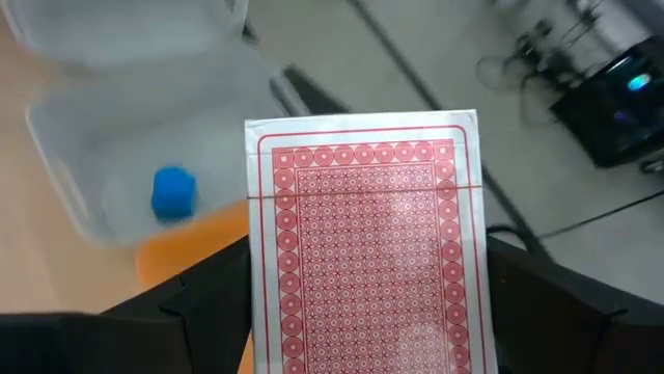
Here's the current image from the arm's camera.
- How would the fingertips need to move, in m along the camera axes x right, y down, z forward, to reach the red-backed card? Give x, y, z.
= [-0.001, -0.008, -0.020]
